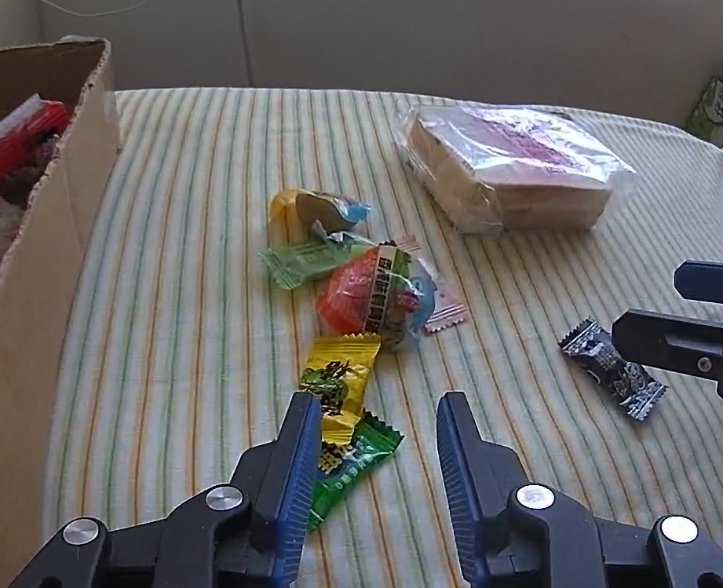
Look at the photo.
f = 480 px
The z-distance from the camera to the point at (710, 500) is 6.0 in.
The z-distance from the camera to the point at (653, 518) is 5.8 in.
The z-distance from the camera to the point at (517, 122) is 10.0 in.
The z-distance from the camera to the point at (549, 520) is 2.7 in.
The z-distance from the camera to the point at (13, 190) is 5.9 in.
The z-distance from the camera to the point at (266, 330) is 7.1 in.
